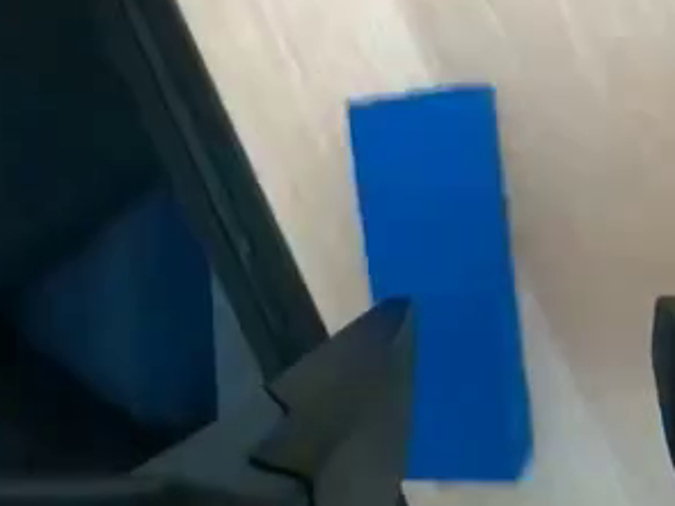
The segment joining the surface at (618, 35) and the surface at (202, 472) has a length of 101 mm.
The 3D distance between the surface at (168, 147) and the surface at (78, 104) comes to 25 mm.
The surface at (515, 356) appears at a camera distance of 126 mm.
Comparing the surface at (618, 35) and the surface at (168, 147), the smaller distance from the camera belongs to the surface at (618, 35).
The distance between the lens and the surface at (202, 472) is 63 mm.
